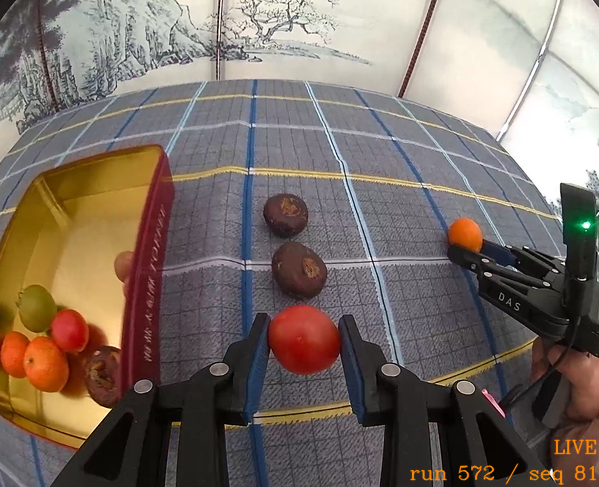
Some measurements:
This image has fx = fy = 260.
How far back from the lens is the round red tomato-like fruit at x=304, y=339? roughly 0.096 metres
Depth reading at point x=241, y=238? roughly 0.204 metres
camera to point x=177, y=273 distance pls roughly 0.177 metres
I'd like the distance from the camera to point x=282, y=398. roughly 0.137 metres
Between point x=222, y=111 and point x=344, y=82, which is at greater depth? point x=344, y=82
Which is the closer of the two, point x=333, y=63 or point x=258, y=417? point x=258, y=417
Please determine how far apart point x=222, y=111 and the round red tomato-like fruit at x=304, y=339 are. roughly 0.354 metres
